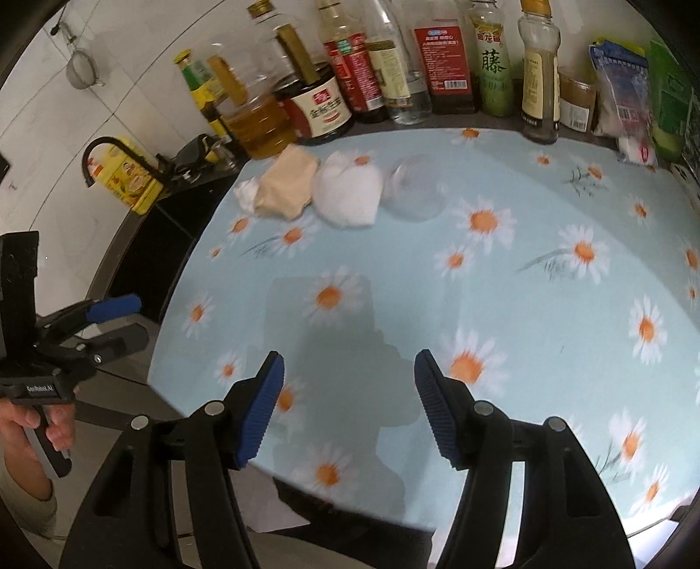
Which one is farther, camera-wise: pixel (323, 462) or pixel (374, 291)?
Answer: Pixel (374, 291).
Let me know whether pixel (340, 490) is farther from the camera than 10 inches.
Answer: No.
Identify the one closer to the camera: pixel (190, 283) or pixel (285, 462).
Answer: Pixel (285, 462).
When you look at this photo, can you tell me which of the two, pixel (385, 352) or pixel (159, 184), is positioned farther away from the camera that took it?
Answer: Pixel (159, 184).
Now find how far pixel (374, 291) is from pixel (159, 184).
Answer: 29.7 inches.
